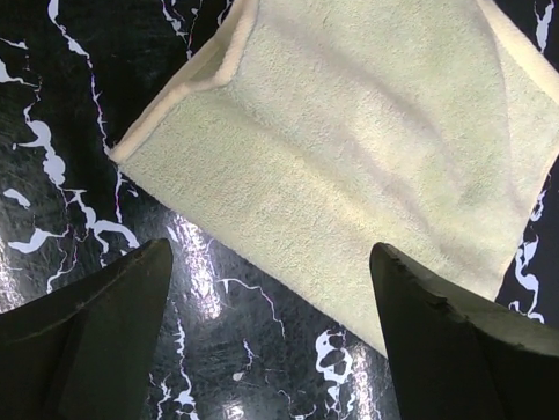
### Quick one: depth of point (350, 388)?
29.7 centimeters or so.

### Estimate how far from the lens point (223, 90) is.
Close to 16.8 centimeters.

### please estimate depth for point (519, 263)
Roughly 33.5 centimeters.

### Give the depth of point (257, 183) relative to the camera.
Maybe 21.3 centimeters.

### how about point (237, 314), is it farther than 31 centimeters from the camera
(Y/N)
N

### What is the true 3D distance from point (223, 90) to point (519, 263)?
roughly 27.3 centimeters

